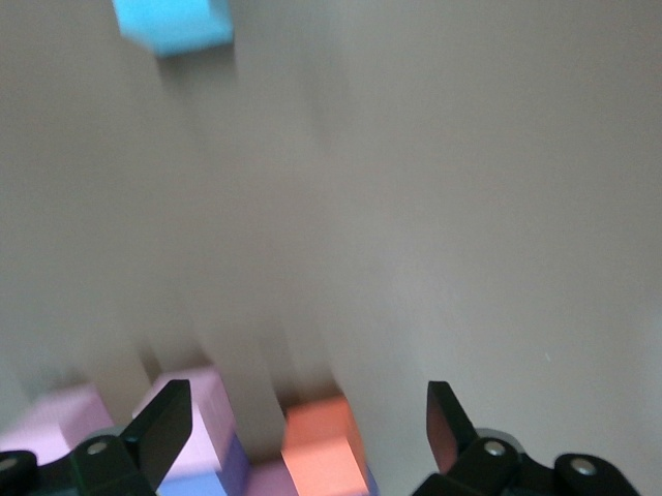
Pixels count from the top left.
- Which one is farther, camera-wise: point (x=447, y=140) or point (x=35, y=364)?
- Comparing point (x=447, y=140) with point (x=35, y=364), the object at greater depth is point (x=35, y=364).
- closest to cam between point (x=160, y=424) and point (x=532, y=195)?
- Of the two, point (x=160, y=424) and point (x=532, y=195), the one nearest the camera is point (x=160, y=424).
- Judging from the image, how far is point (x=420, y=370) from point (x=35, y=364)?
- Point (x=35, y=364) lies at a distance from point (x=420, y=370) of about 38 cm.
